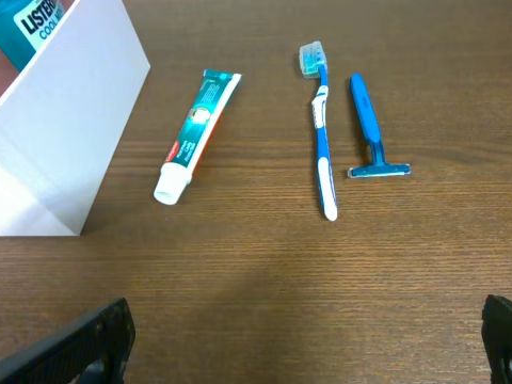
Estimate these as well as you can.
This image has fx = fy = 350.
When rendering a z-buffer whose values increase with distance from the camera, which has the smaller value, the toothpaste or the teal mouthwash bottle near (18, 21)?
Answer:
The teal mouthwash bottle.
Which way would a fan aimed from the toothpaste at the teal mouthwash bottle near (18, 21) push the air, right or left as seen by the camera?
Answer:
Left.
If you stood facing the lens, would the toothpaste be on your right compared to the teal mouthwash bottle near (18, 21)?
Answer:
No.
